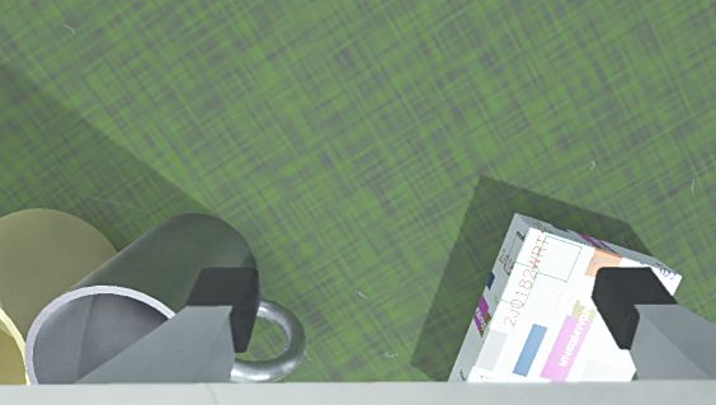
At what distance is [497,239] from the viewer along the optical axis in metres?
0.32

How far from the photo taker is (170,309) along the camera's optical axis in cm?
21.9

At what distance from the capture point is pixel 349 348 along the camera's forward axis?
341mm

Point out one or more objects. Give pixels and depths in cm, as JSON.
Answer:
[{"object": "box", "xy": [547, 310], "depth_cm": 29.9}, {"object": "mug", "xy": [155, 282], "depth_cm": 22.9}]

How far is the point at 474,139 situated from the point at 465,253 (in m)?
0.07

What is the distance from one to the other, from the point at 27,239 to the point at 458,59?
9.12 inches

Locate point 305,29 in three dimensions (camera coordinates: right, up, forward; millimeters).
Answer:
(-27, 88, 301)

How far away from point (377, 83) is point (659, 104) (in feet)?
0.50

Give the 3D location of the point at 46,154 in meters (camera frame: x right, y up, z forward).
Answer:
(-0.167, 0.025, 0.319)

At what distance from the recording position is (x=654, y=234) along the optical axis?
32.2 cm

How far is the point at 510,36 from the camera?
0.30 metres

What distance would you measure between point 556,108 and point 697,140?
0.267ft

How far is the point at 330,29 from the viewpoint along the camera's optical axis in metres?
0.30

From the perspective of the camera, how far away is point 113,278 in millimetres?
224

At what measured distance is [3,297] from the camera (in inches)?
9.44
